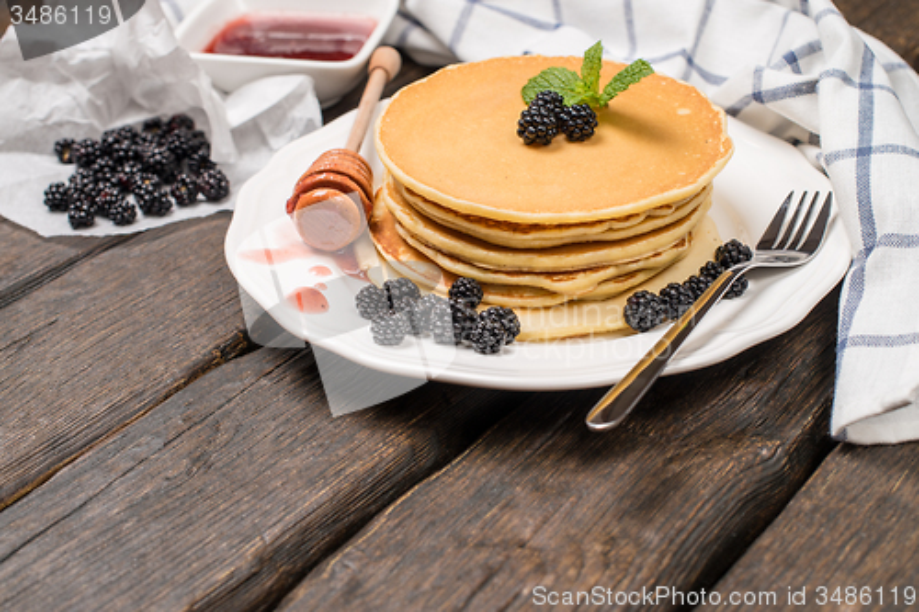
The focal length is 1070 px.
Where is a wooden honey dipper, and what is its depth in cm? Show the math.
Position in the image: (342, 173)
Endpoints: (315, 247), (390, 46)
Size in the image = sqrt((390 - 315)^2 + (247 - 46)^2) = 215 px
Physical size ≈ 9.6 cm
Distance from the camera = focal length * physical size / size in the image = 1070 * 9.6 / 215 = 47.8 cm
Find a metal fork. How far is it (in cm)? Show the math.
Position in the image: (769, 252)
Endpoints: (589, 427), (831, 193)
Size in the image = sqrt((831 - 589)^2 + (427 - 193)^2) = 337 px
Physical size ≈ 14.4 cm
Distance from the camera = focal length * physical size / size in the image = 1070 * 14.4 / 337 = 45.7 cm
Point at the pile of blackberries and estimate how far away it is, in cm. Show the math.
Position in the image: (136, 173)
Endpoints: (45, 190), (210, 158)
Size in the image = sqrt((210 - 45)^2 + (190 - 158)^2) = 168 px
Physical size ≈ 9.0 cm
Distance from the camera = focal length * physical size / size in the image = 1070 * 9.0 / 168 = 57.3 cm
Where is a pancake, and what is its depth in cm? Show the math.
Position in the image: (559, 173)
Endpoints: (375, 136), (728, 151)
Size in the image = sqrt((728 - 375)^2 + (151 - 136)^2) = 353 px
Physical size ≈ 15.6 cm
Distance from the camera = focal length * physical size / size in the image = 1070 * 15.6 / 353 = 47.3 cm
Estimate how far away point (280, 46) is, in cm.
65.1
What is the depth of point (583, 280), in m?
0.45
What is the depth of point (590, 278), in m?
0.45
